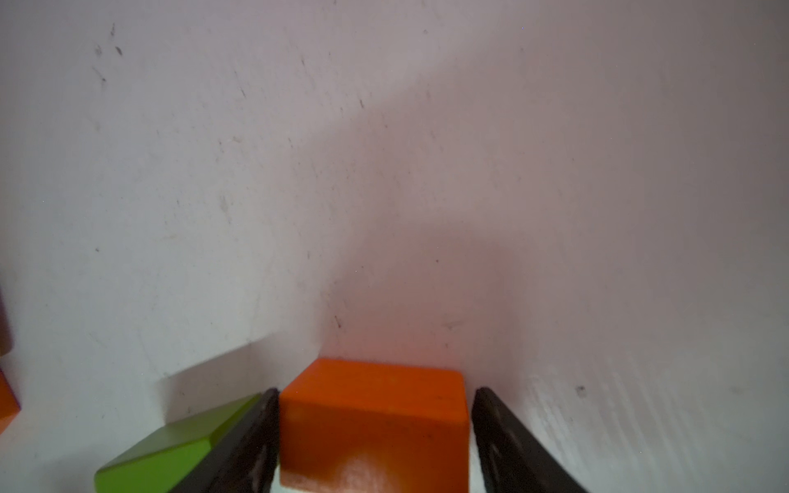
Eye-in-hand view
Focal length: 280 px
Depth reading at the chunky orange wooden brick at pixel (370, 409) (cm)? Number only. 8.3
